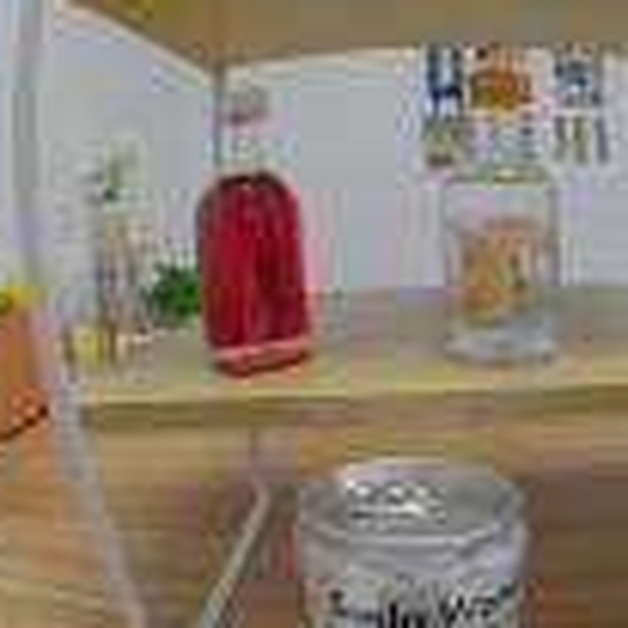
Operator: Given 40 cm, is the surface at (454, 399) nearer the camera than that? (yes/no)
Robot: yes
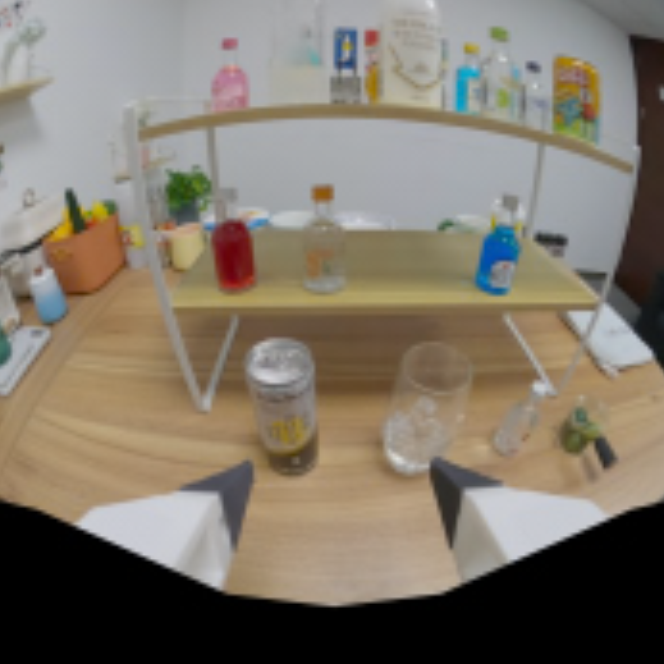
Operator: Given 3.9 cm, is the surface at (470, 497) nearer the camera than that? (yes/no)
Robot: no
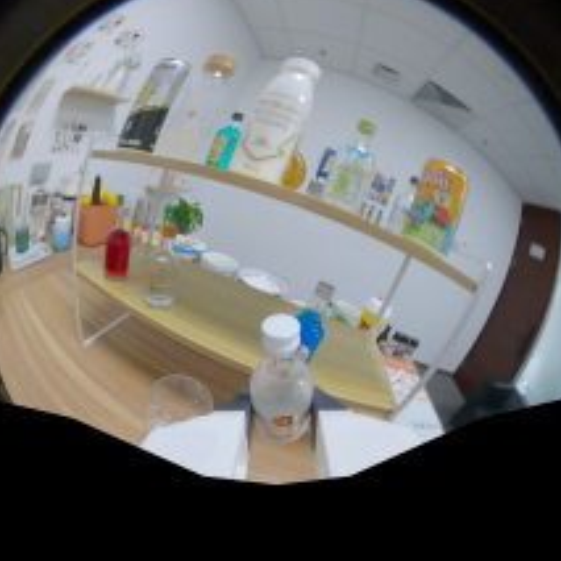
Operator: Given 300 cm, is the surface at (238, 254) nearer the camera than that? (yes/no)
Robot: yes
